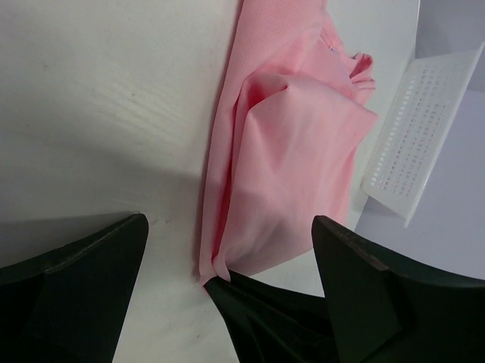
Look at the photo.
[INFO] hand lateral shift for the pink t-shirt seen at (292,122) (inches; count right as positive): +1.5
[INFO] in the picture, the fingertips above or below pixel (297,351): above
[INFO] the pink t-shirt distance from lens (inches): 7.3
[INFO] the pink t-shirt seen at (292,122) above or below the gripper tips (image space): above
